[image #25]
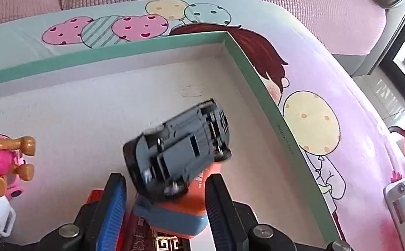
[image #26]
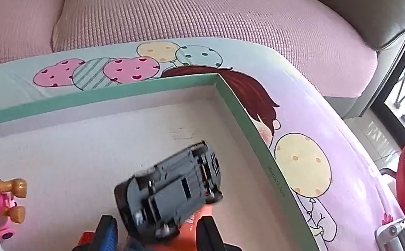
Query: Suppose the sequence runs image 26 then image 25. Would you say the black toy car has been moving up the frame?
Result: yes
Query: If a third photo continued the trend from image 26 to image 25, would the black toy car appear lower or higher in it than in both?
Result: higher
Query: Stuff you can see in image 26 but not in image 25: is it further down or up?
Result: up
